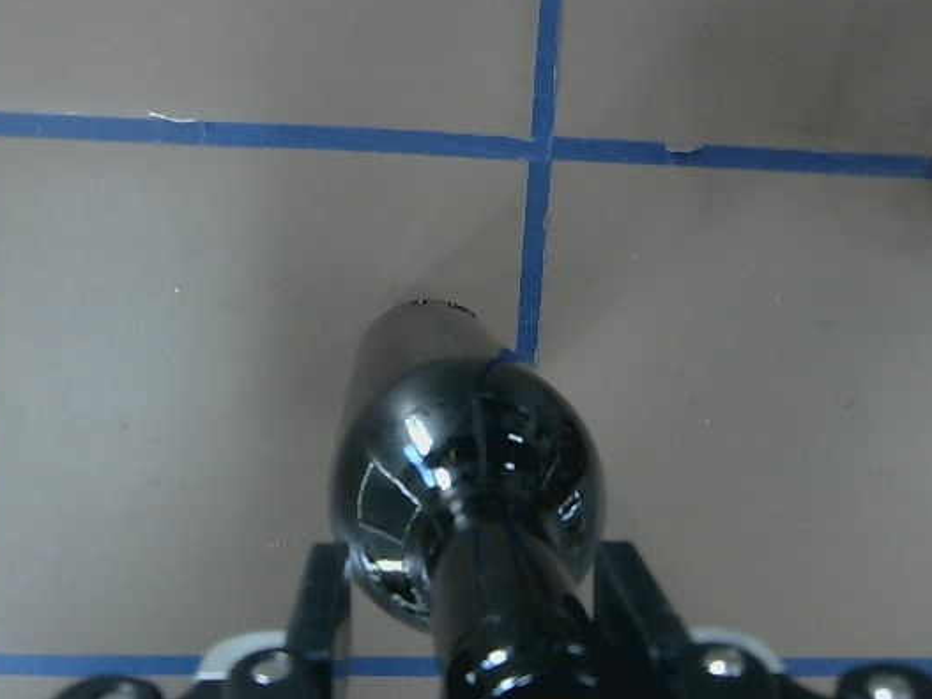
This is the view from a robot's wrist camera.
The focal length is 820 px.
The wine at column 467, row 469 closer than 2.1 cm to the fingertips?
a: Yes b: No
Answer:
b
